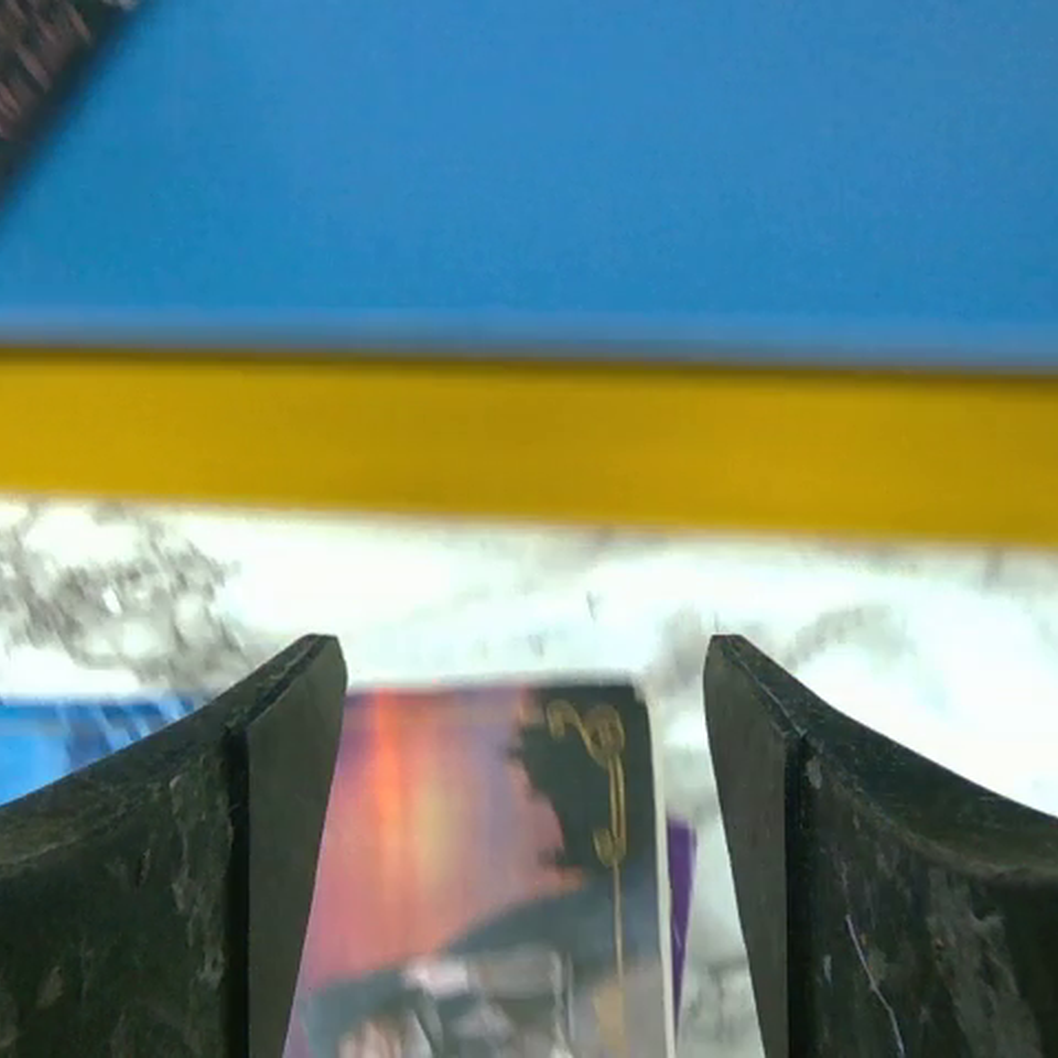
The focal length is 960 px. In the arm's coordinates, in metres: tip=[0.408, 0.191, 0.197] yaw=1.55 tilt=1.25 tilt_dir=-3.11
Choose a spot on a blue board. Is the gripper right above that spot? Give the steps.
Blue board: at (999, 186)
Going straight down, the gripper lands at: (581, 732)
Error right in the picture ≈ 0.100 m
Error up in the picture ≈ 0.110 m
Picture right, in the arm's axes = (cos(yaw), sin(yaw)) = (cos(1.55), sin(1.55)) = (0.021, 1.000)
Picture up, in the arm's axes = (-sin(yaw), cos(yaw)) = (-1.000, 0.021)
Move = error right × picture right + error up × picture up = 0.100 × (0.021, 1.000) + 0.110 × (-1.000, 0.021) = (-0.108, 0.102) m
Goal = tip + move = (0.408, 0.191) + (-0.108, 0.102) = (0.300, 0.293) m
Distance to move = √((-0.108)² + 0.102²) = 0.149 m
Lined up (within 0.02 m)? 0.149 ≥ 0.02, so no
